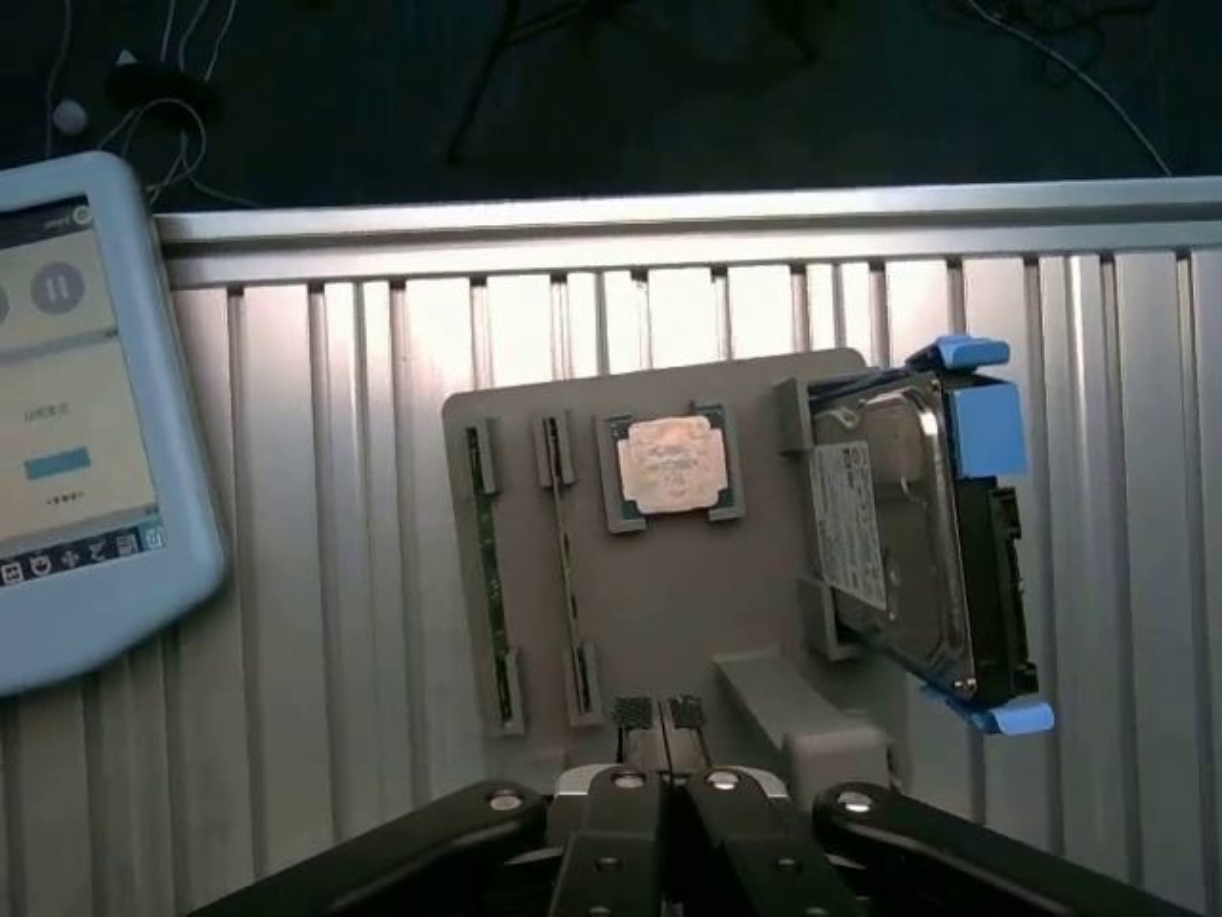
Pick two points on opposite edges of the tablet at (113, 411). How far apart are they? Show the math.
Physical size: about 22.3 cm
Endpoints: (113, 157), (113, 658)
Apparent size = 658 - 157 = 501 px
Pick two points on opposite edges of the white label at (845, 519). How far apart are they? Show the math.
Physical size: about 6.3 cm
Endpoints: (836, 444), (855, 599)
Apparent size = sqrt((855 - 836)^2 + (599 - 444)^2) = 156 px
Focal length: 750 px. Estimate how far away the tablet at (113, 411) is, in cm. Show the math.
Distance = focal length * physical size / apparent size = 750 * 22.3 / 501 = 33.4 cm
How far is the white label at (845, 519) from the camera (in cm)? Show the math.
Distance = focal length * physical size / apparent size = 750 * 6.3 / 156 = 30.3 cm
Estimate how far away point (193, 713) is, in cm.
36.4
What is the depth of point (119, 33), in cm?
119.3
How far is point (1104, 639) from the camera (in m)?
0.38
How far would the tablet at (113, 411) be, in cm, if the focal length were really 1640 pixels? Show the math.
Distance = focal length * physical size / apparent size = 1640 * 22.3 / 501 = 73.0 cm
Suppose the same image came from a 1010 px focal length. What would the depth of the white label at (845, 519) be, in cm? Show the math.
Distance = focal length * physical size / apparent size = 1010 * 6.3 / 156 = 40.8 cm
